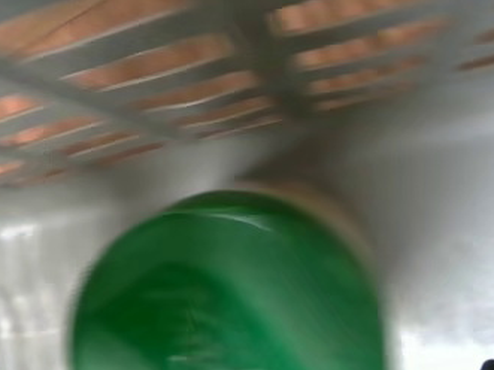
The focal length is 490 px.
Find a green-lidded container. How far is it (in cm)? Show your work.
Pixel: (227, 346)
Opposite edges: (72, 338), (382, 338)
Size in the image = 382 - 72 = 310 px
True size ≈ 6.0 cm
Depth = focal length * true size / size in the image = 490 * 6.0 / 310 = 9.5 cm
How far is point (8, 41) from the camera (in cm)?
6.5
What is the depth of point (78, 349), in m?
0.10
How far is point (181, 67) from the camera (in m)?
0.09
